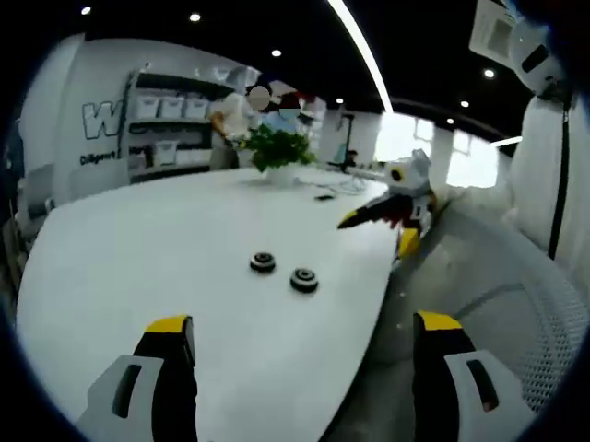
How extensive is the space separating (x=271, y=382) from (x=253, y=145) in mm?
927

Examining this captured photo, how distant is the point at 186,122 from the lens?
1749 millimetres

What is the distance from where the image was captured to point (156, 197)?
1.965ft

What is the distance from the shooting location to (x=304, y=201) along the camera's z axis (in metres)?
0.76

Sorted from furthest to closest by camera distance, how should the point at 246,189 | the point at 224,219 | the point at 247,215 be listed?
the point at 246,189
the point at 247,215
the point at 224,219

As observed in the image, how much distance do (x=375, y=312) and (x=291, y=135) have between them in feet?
2.85

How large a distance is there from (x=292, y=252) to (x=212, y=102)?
239.3 cm

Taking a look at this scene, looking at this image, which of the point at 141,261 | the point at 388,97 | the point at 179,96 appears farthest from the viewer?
the point at 388,97

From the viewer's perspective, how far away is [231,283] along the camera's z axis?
27.7 cm

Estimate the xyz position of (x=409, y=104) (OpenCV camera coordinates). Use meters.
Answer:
(2.684, -2.981, 3.577)

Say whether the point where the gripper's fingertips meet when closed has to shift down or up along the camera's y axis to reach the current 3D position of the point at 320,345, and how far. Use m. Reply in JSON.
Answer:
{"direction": "down", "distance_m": 0.080}

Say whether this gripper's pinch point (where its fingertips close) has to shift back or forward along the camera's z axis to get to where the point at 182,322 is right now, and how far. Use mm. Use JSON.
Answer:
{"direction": "back", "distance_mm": 31}

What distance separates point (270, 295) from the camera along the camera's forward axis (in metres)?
0.27

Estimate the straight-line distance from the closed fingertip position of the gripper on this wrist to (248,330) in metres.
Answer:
0.13

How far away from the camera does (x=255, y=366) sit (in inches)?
6.28

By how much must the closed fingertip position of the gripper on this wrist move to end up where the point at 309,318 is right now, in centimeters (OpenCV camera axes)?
(0.8, 6.2, 12.1)

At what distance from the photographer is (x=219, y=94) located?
2.22 m

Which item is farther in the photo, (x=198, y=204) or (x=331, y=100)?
(x=331, y=100)

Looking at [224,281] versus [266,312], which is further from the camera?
[224,281]

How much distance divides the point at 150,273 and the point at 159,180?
35.10 inches

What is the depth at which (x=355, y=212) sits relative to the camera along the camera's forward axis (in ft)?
1.21

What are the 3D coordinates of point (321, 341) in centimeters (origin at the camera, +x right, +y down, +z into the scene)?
(2.5, 13.6, 20.2)

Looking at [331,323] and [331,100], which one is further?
[331,100]

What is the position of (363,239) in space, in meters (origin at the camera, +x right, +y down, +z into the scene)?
(0.164, 0.036, 0.489)

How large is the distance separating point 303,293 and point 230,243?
0.19 metres

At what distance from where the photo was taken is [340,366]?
16.9cm

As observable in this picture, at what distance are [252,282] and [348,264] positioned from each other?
18.9 cm
